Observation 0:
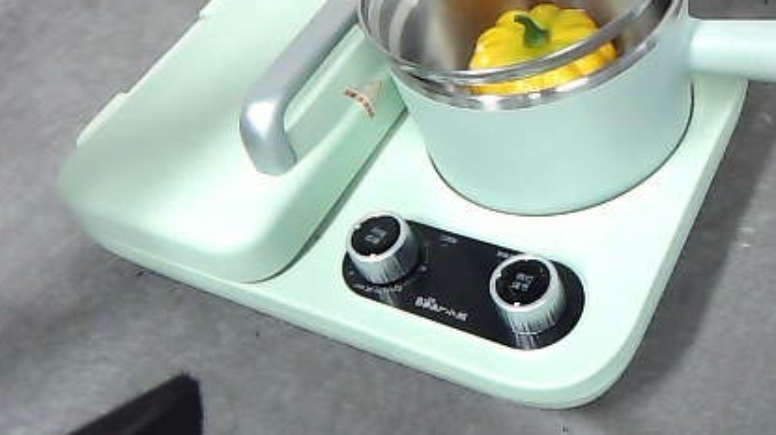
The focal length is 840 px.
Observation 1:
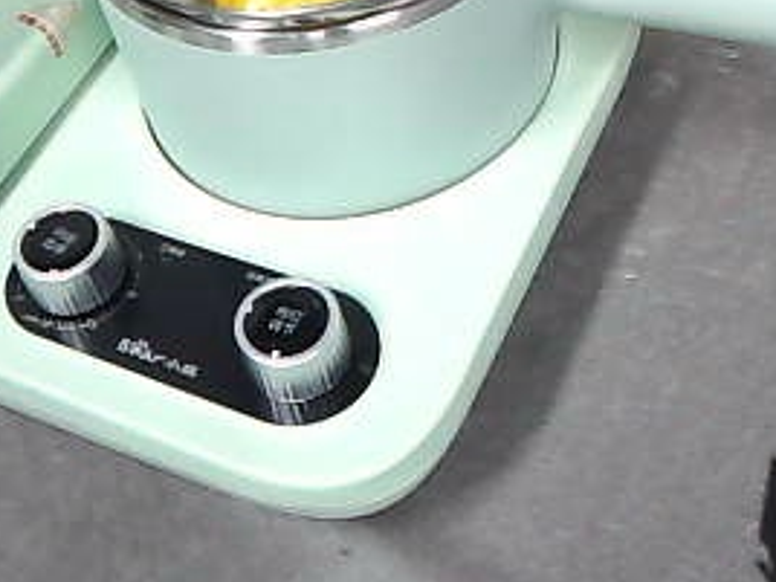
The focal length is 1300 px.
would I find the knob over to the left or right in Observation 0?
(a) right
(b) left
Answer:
a
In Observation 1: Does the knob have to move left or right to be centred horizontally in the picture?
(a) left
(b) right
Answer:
b
